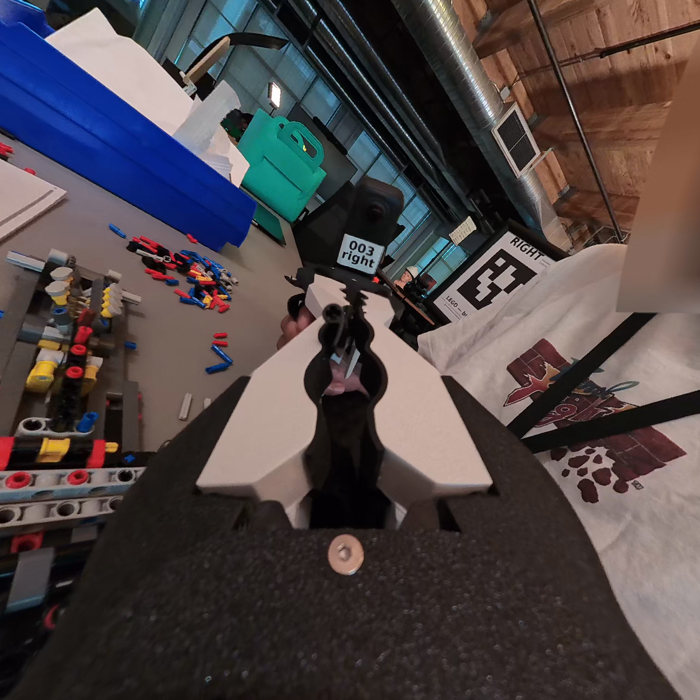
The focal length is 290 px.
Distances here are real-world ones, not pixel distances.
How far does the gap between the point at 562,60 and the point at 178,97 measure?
4.274m

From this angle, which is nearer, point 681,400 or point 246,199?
point 681,400

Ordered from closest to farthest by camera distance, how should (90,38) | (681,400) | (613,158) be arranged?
(681,400) → (90,38) → (613,158)

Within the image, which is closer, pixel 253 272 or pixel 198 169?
pixel 198 169

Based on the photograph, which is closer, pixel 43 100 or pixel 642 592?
pixel 642 592

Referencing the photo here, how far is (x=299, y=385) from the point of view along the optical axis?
3.59 inches

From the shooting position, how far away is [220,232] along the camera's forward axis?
17.39 inches

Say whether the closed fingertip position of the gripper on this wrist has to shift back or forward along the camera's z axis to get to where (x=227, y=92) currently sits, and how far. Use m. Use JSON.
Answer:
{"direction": "forward", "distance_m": 0.171}

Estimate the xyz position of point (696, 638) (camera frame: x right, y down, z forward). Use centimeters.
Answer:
(19.0, 15.8, 16.1)

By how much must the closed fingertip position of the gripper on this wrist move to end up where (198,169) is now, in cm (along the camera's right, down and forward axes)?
(-19.5, -21.7, 22.4)

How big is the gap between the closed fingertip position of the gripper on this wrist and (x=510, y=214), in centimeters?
597.4

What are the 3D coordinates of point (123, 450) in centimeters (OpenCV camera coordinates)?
(-11.7, 5.1, 15.1)

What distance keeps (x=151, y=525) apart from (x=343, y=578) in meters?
0.039

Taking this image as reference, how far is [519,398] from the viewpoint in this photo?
0.992ft

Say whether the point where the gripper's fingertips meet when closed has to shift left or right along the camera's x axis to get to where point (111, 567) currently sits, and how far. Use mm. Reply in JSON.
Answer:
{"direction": "left", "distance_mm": 42}

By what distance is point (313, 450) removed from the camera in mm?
72

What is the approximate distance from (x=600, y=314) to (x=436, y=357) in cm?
19.5

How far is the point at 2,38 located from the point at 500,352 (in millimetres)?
573

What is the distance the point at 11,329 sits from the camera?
15.7 cm

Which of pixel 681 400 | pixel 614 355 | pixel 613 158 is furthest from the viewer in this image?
pixel 613 158

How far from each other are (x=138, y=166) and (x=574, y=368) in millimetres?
534

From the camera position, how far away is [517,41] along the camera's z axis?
2.696m

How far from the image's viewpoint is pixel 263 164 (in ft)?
3.747

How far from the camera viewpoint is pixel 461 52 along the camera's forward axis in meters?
2.802

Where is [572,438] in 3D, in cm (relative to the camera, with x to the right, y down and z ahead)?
(18.7, 7.4, 24.6)

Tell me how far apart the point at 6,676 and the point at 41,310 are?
0.582 feet
